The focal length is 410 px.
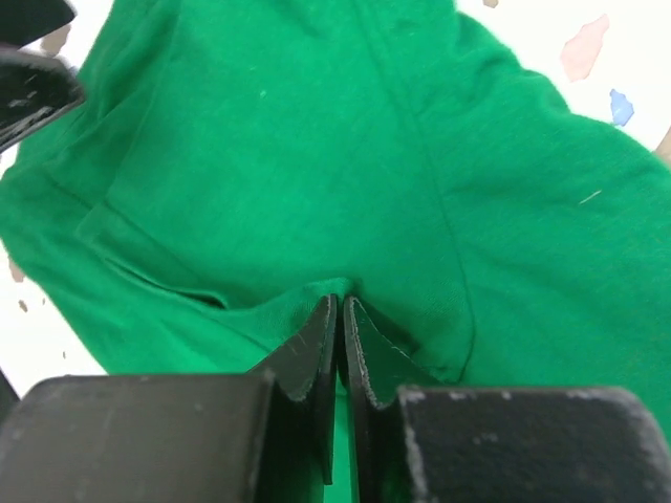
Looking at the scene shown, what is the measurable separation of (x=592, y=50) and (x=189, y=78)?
154 millimetres

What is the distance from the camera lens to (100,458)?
0.098 ft

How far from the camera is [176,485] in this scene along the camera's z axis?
0.03 m

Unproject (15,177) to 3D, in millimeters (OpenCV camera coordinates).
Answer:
(-170, -42, 211)

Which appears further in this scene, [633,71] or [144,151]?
[144,151]

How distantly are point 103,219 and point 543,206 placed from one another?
195 millimetres

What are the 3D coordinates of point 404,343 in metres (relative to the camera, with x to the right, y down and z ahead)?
(0.020, 0.029, 0.140)

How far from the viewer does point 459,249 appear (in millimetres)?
130

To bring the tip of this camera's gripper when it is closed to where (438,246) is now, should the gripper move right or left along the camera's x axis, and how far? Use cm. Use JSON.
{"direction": "right", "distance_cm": 3.2}

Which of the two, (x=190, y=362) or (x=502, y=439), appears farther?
(x=190, y=362)

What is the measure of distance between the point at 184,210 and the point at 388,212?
3.81 inches

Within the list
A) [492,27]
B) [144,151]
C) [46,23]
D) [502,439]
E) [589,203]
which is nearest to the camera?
[502,439]

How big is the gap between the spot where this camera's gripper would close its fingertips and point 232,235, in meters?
0.06

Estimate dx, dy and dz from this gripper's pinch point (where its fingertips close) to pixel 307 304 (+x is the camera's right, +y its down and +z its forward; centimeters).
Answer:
(-1.2, 0.0, 0.7)

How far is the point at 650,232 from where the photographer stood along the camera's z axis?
11.0cm

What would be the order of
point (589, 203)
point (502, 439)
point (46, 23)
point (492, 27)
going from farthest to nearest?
point (46, 23)
point (492, 27)
point (589, 203)
point (502, 439)

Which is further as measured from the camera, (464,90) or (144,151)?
(144,151)

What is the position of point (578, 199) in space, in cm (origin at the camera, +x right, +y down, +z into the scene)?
(6.6, -1.6, 11.5)

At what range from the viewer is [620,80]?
12.2 centimetres

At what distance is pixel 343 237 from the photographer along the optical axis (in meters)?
0.15

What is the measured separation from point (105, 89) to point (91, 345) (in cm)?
12.9

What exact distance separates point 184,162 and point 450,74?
0.12 m

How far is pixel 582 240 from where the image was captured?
0.383ft

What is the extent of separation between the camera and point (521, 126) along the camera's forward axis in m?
0.12

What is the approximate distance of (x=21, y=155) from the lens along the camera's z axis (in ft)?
0.74

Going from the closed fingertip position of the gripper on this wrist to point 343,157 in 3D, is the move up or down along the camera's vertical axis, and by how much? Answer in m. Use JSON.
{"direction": "up", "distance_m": 0.054}

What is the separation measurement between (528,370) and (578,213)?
5.0 cm
